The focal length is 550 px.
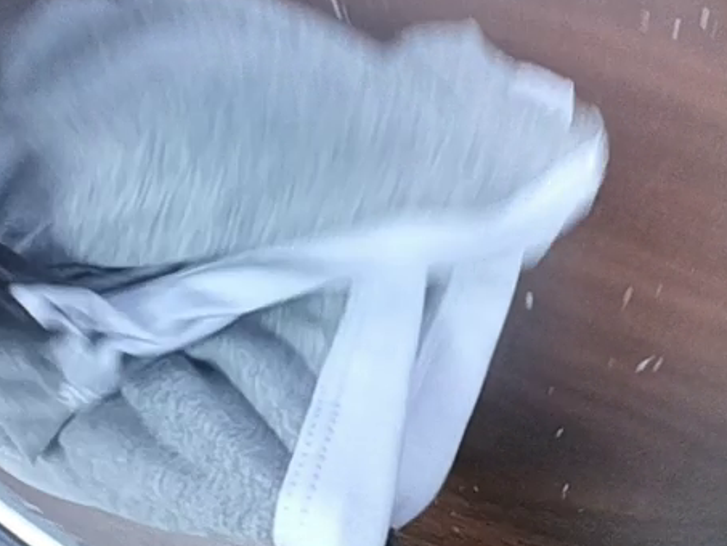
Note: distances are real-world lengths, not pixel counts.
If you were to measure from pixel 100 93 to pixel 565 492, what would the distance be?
0.199 m

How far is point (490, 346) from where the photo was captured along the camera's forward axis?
0.146 metres

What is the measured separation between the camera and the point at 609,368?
0.468ft

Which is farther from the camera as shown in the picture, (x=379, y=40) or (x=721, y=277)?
(x=379, y=40)

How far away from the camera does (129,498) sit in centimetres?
14.7

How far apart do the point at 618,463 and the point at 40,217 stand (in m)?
0.198

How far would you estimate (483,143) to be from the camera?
0.524 ft

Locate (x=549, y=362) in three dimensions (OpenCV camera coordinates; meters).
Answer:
(0.052, 0.025, 0.145)

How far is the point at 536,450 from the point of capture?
14.1cm

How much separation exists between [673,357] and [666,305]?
0.015 m

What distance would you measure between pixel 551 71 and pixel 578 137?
2.5 cm

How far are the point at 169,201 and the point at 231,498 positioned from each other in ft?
0.298

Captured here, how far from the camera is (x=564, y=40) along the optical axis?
16.2 centimetres

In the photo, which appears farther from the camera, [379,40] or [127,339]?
[379,40]

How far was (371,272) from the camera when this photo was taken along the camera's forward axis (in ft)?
0.501

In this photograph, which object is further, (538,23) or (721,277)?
(538,23)

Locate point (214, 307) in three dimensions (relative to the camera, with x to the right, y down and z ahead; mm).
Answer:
(-43, 10, 153)

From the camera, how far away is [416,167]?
16.0cm

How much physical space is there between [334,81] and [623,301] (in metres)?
0.112

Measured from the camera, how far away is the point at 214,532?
0.144 metres

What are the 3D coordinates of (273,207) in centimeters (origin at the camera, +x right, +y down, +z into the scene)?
(-2.7, -1.9, 16.0)
